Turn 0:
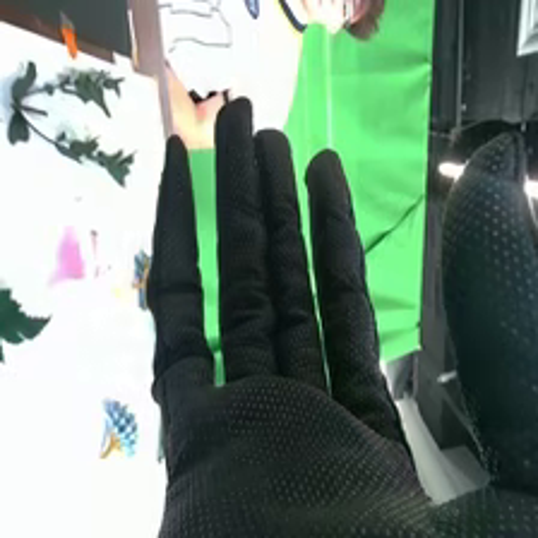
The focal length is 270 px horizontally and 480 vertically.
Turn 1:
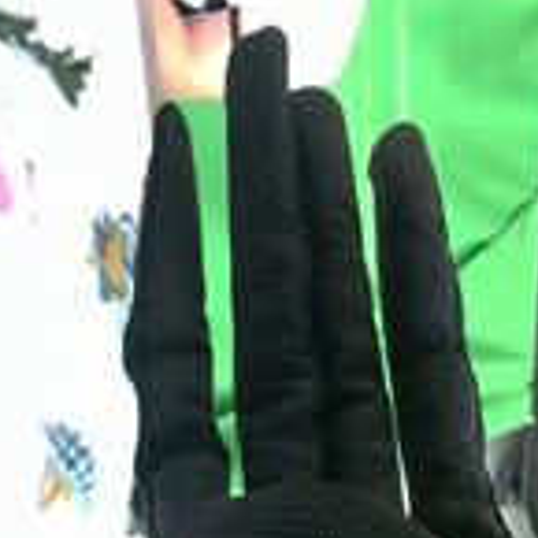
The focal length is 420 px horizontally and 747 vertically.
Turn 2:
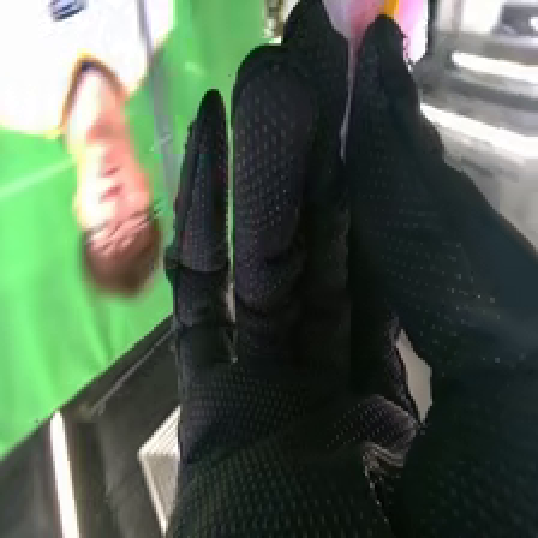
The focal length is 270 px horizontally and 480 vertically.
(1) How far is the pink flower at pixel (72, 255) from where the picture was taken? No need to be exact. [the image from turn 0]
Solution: approximately 20 cm
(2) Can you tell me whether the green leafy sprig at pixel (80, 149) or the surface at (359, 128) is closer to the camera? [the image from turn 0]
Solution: the green leafy sprig at pixel (80, 149)
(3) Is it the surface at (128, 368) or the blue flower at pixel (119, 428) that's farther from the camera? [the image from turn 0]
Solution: the surface at (128, 368)
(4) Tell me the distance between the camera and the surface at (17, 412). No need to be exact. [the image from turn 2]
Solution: approximately 84 cm
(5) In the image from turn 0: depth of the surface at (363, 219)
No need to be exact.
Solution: approximately 117 cm
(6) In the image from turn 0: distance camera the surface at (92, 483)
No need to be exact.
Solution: approximately 20 cm
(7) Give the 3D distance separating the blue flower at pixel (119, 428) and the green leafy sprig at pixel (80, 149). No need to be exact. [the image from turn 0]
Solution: approximately 13 cm
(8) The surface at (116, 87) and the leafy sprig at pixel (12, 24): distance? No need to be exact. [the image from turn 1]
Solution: approximately 12 cm
